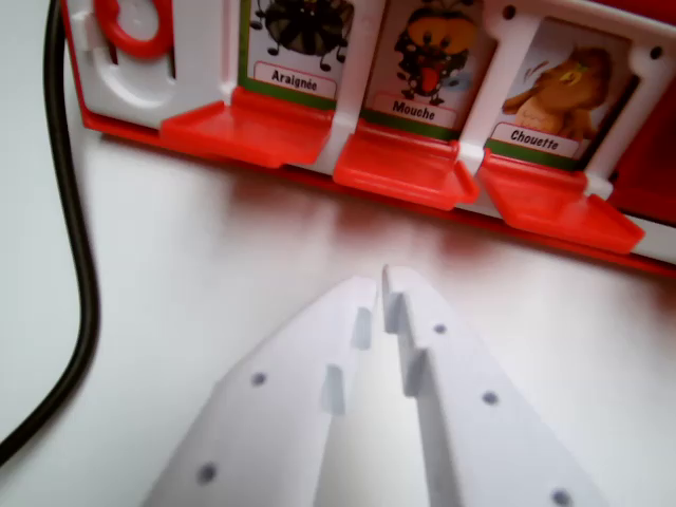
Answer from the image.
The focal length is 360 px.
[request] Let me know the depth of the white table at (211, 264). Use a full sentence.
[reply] The white table at (211, 264) has a depth from the camera of 103 millimeters.
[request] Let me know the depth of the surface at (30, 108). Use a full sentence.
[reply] The surface at (30, 108) has a depth from the camera of 109 millimeters.
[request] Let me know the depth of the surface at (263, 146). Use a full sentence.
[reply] The surface at (263, 146) has a depth from the camera of 67 millimeters.
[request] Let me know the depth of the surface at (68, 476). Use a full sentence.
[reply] The surface at (68, 476) has a depth from the camera of 92 millimeters.
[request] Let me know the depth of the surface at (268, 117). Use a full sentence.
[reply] The surface at (268, 117) has a depth from the camera of 87 millimeters.
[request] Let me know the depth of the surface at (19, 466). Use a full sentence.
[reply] The surface at (19, 466) has a depth from the camera of 91 millimeters.
